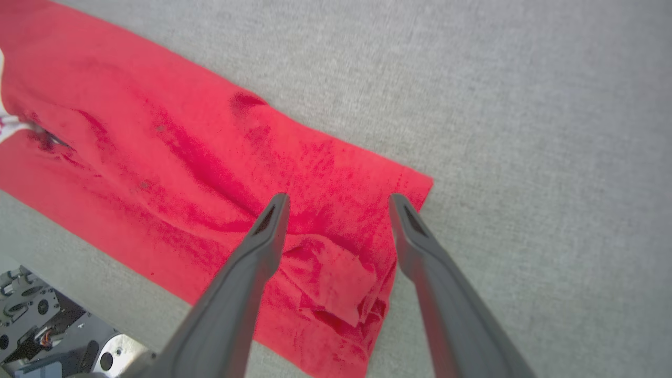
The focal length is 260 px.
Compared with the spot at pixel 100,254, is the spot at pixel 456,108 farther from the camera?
No.
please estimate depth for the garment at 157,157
Approximately 16.6 cm.
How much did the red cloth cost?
I can't tell the red cloth's price from a photo.
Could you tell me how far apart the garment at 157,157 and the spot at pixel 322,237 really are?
Approximately 12.1 cm.
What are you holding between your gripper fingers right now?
Nothing; the fingers are open.
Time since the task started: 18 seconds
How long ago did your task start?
18 seconds ago
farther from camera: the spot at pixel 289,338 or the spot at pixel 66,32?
The spot at pixel 66,32.
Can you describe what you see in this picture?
A piece of red fabric lies partly folded on a plain grey surface beneath two open gripper fingers, with some dark and metallic mechanical parts in the lower left corner.
